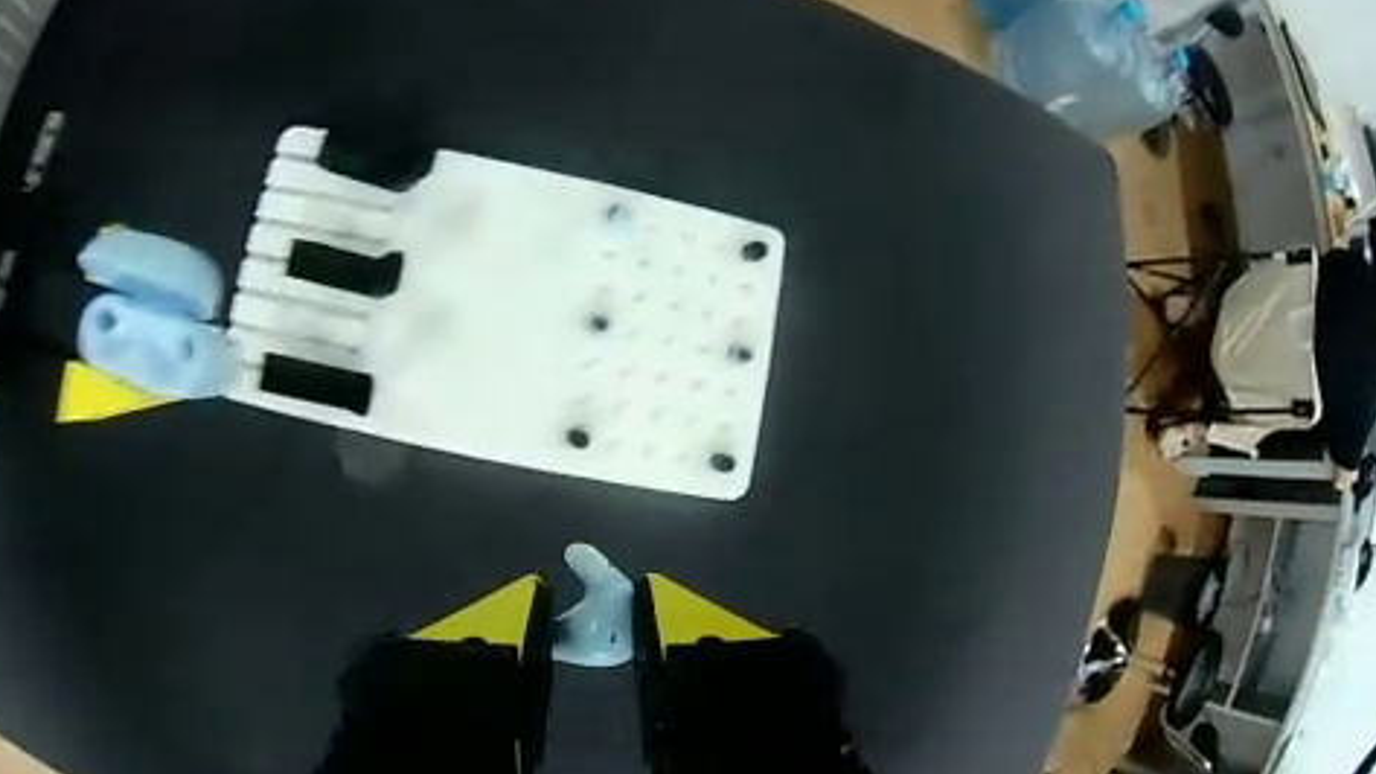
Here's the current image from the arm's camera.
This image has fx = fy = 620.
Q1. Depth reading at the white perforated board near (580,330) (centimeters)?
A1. 32.3 centimeters

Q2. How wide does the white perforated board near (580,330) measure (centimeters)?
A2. 15.7 centimeters

